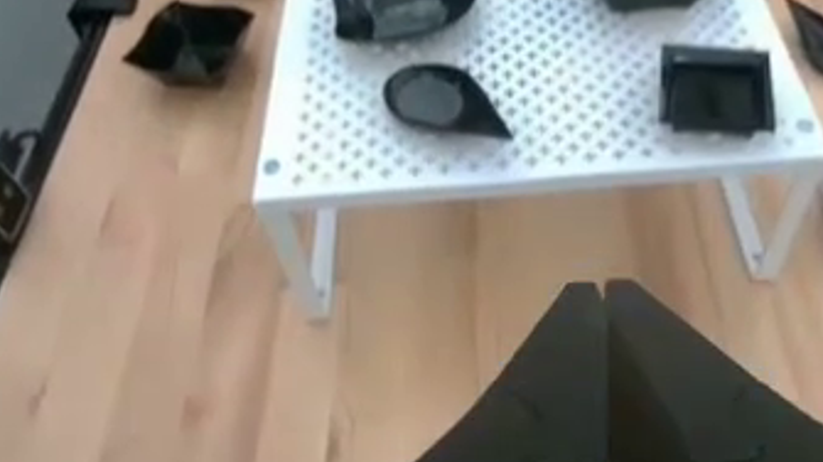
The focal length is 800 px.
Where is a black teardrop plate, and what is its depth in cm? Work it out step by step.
Position in the image: (438, 99)
Edge pixels: (383, 92), (491, 103)
Apparent size = √((491 − 383)² + (103 − 92)²) = 109 px
Real size ≈ 6.4 cm
Distance from the camera = focal length × real size / apparent size = 800 × 6.4 / 109 = 47.0 cm
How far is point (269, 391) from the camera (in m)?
0.496
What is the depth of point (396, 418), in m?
0.485
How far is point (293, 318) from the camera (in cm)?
53.0
